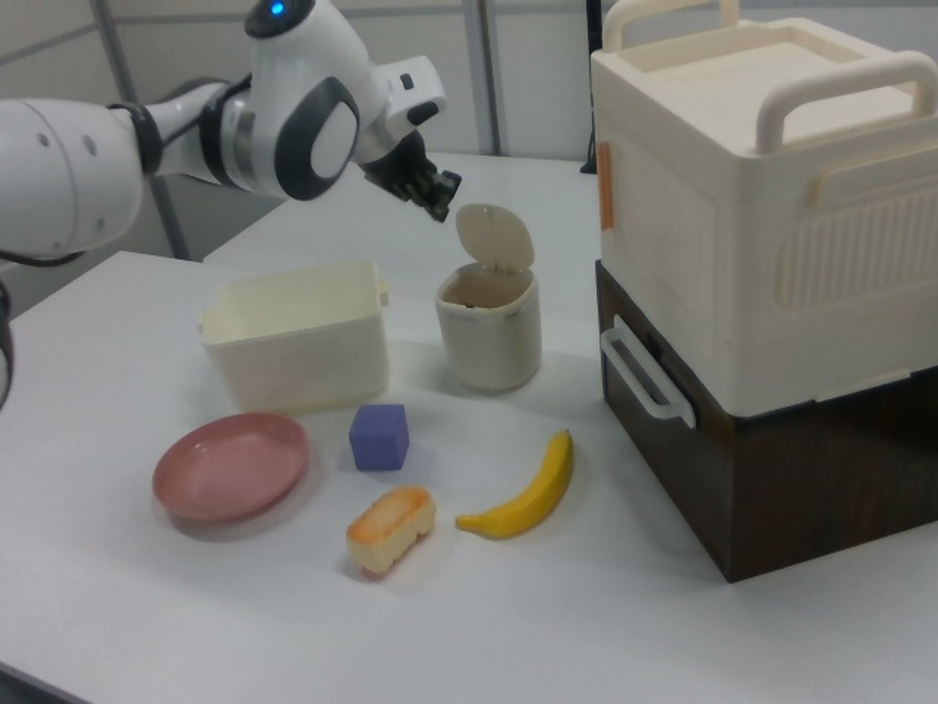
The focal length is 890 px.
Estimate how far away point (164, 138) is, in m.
0.800
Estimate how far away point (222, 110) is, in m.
0.810
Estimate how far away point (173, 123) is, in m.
0.809
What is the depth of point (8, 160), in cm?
56.0
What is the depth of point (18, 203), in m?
0.566
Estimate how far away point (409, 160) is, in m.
0.946
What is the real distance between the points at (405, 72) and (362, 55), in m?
0.078
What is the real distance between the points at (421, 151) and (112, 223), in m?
0.405
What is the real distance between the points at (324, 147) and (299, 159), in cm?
2.7
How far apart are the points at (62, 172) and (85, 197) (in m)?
0.021
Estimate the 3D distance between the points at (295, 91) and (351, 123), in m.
0.061
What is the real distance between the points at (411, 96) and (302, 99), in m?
0.138
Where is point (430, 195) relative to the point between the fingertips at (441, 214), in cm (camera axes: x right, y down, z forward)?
-1.2, -1.3, -6.1
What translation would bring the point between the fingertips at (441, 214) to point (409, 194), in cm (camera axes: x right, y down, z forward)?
-3.6, -1.4, -6.0
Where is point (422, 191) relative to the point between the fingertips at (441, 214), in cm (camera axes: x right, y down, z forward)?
-1.9, -1.5, -7.7
